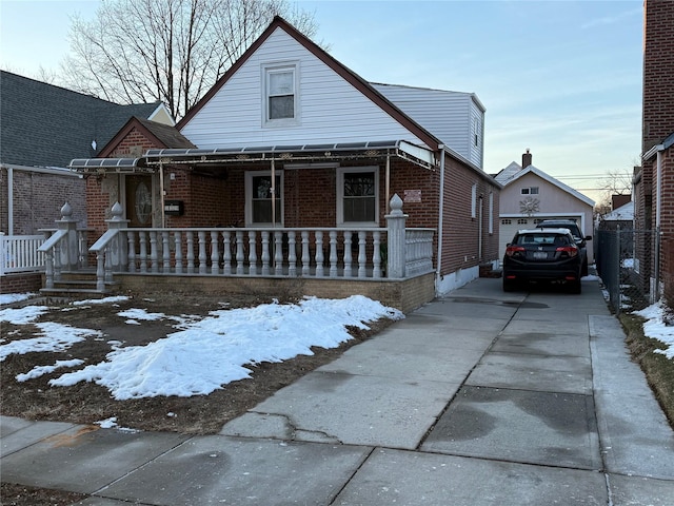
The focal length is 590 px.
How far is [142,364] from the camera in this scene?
20.9 ft

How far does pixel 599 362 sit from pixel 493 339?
67.8 inches

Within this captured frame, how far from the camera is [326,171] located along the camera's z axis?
48.7 ft

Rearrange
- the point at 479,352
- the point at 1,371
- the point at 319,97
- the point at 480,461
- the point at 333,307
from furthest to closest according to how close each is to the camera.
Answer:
the point at 319,97
the point at 333,307
the point at 479,352
the point at 1,371
the point at 480,461

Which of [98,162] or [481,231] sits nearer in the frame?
[98,162]

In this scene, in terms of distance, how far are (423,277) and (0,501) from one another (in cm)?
995

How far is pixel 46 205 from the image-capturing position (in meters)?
18.2

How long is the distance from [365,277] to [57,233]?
284 inches

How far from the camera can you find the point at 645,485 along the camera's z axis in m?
3.83

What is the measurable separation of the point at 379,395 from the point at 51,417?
10.1ft

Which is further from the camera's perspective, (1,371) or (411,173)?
(411,173)

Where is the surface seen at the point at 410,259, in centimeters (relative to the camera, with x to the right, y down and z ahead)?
(148, 14, 1190)

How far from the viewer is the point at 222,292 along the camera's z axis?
12289mm

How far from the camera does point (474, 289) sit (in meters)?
15.9

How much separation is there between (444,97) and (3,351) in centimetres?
1481

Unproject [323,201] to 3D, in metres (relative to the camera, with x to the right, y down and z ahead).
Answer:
(-0.33, -1.29, 14.88)

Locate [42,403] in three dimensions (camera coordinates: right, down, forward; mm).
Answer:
(-2867, 1462, 5723)

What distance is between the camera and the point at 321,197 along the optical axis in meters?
14.9

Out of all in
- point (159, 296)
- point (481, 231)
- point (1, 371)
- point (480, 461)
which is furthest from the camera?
point (481, 231)

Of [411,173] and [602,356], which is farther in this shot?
[411,173]

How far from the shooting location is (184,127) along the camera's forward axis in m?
15.7

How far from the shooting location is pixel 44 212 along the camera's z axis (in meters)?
18.2

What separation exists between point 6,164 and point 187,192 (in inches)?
237
